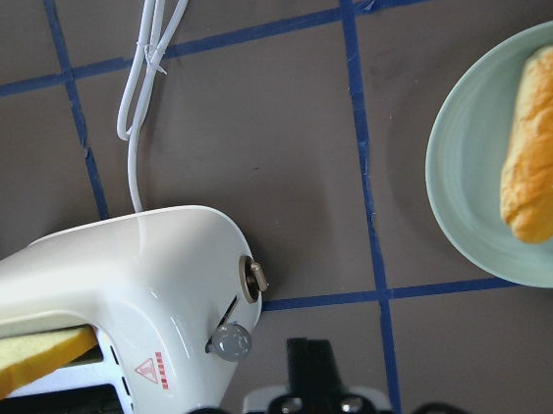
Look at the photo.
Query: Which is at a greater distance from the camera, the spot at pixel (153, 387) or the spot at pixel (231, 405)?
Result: spot at pixel (231, 405)
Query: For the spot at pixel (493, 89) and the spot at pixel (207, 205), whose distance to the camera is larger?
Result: spot at pixel (207, 205)
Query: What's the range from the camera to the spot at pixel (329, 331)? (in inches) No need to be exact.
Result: 17
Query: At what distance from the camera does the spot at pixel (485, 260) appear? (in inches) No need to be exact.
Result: 14
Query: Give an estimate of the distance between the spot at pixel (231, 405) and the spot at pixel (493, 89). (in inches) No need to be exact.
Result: 15
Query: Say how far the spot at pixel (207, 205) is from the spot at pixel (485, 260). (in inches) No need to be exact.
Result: 9
